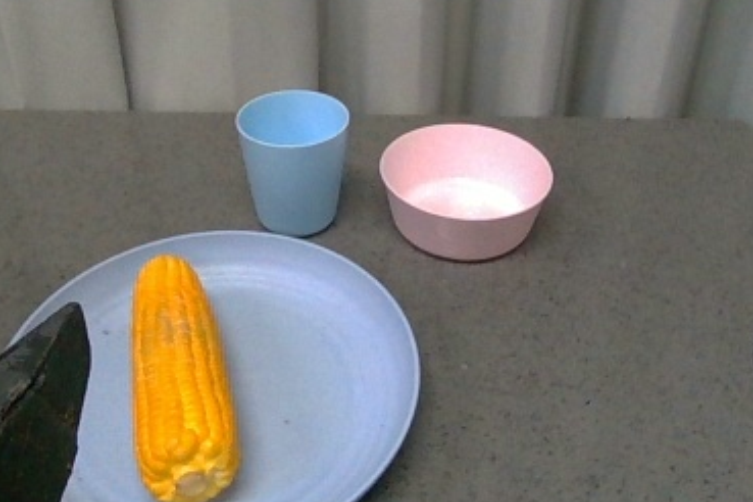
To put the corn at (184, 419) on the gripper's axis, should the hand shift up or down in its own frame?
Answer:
down
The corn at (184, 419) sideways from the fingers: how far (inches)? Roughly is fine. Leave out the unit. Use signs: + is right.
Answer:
-3
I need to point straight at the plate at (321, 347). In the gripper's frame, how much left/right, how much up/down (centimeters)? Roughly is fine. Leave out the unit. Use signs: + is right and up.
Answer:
-2, -27
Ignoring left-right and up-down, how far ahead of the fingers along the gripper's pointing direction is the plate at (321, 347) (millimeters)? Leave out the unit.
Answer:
274
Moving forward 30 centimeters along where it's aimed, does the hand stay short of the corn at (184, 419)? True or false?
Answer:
False
